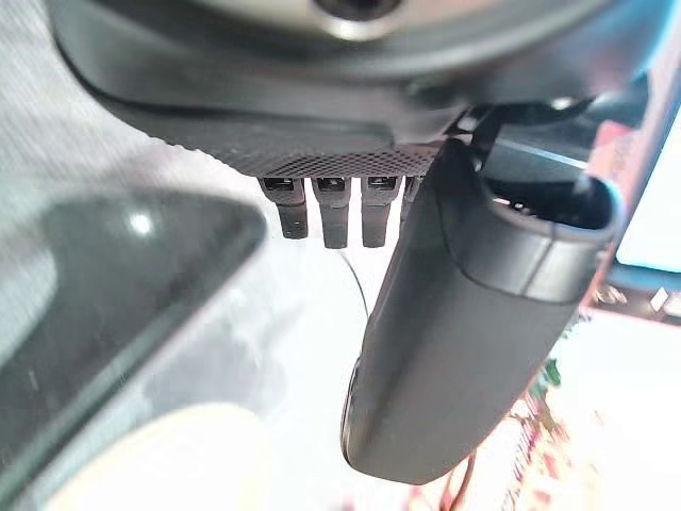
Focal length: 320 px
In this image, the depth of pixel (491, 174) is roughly 53 mm.
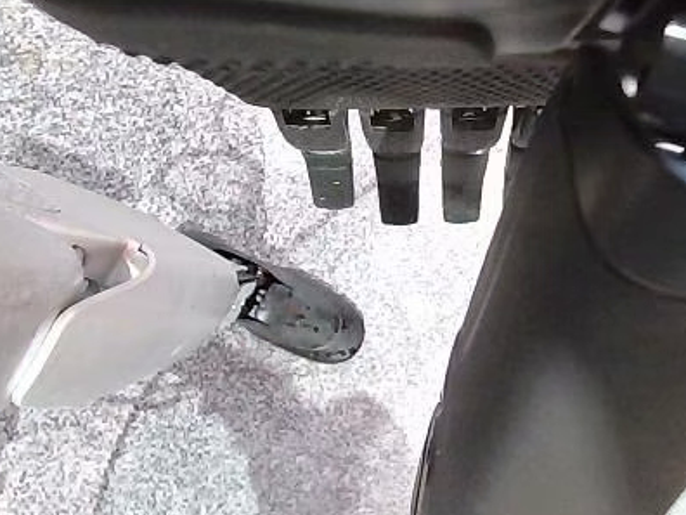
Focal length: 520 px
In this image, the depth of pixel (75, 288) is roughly 171 mm.
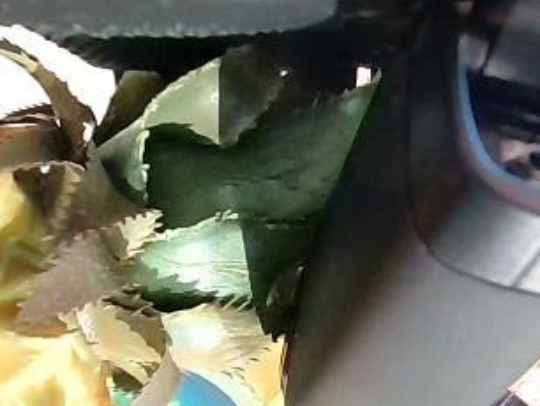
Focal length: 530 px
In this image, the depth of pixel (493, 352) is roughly 60 mm.
